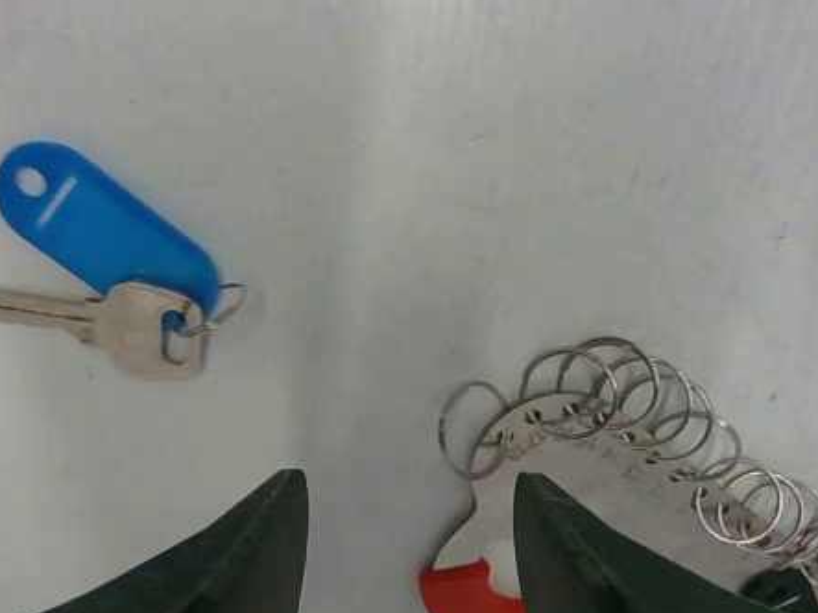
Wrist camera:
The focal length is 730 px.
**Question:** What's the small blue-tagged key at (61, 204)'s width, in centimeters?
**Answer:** About 2.1 cm.

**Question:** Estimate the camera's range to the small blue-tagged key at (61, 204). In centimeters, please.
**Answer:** About 14.5 cm.

